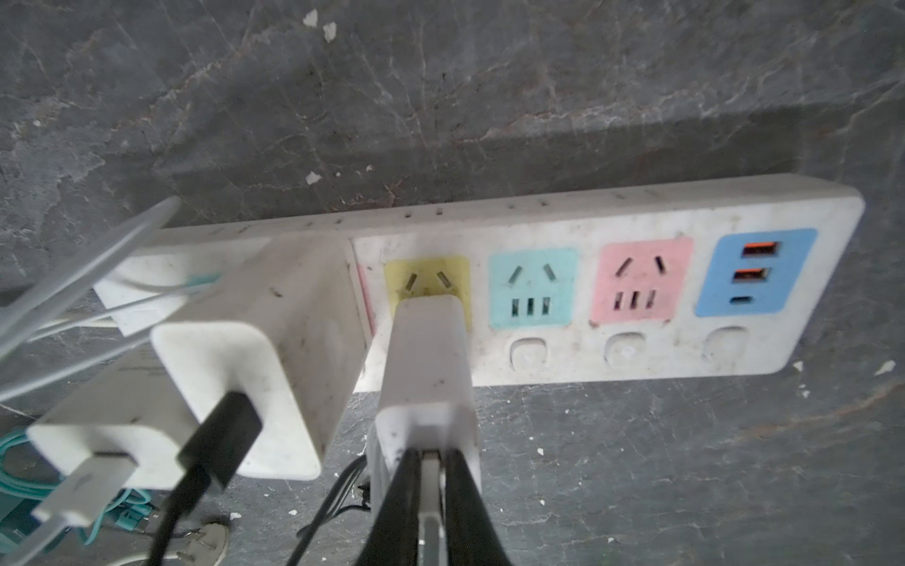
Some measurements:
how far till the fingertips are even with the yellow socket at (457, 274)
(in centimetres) Moving straight along its axis, the tool tip reaches the level of the yellow socket at (457, 274) after 5.2 cm.
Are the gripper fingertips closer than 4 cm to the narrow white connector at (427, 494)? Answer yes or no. Yes.
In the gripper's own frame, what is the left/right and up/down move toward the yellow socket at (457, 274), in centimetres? In its own frame, the gripper should go toward the yellow socket at (457, 274) by 0.8 cm right and 3.5 cm up.
